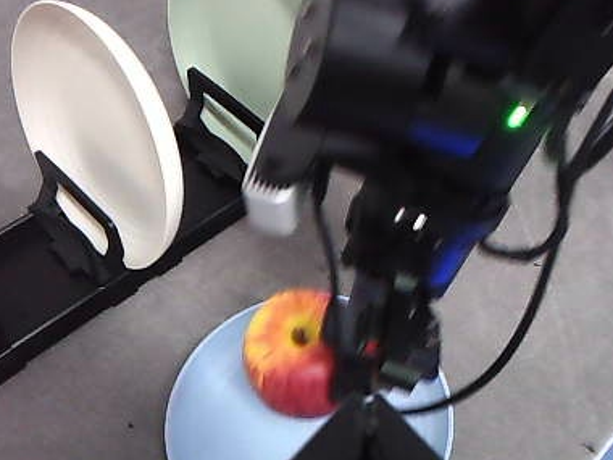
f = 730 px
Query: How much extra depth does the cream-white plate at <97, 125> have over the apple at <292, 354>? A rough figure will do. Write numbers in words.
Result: nine centimetres
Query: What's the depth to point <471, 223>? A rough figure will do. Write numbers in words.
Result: thirty-four centimetres
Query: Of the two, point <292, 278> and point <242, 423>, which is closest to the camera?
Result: point <242, 423>
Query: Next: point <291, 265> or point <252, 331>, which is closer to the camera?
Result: point <252, 331>
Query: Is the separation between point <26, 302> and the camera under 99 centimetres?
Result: yes
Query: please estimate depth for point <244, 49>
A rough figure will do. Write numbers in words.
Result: sixty-four centimetres
